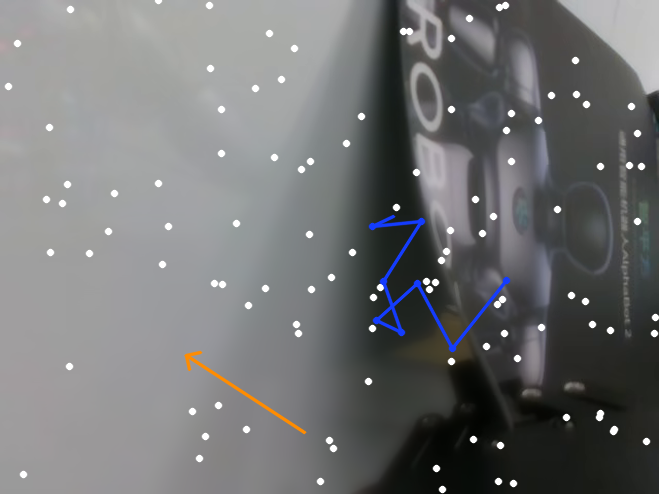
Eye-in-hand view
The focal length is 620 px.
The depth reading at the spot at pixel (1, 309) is 19cm.
